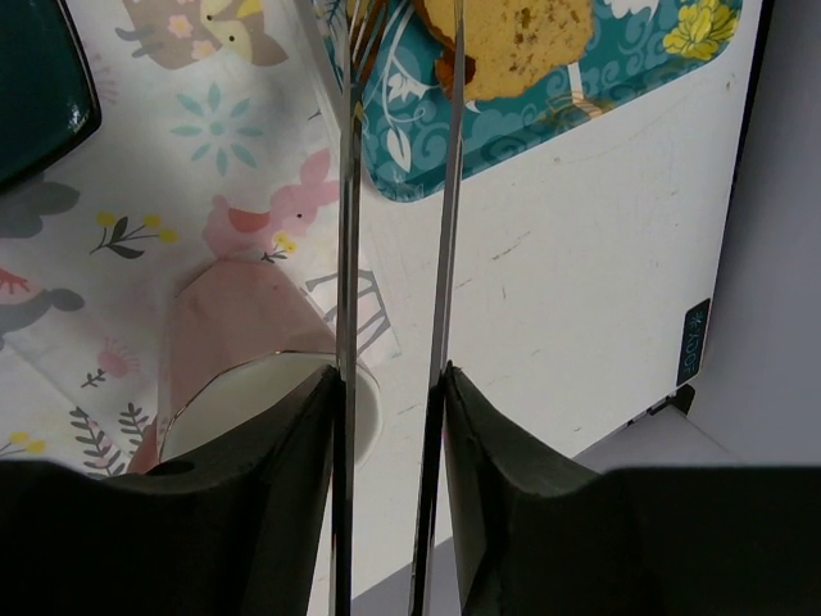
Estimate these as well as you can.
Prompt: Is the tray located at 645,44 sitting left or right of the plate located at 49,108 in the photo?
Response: right

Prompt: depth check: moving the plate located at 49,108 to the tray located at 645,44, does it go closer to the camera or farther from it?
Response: farther

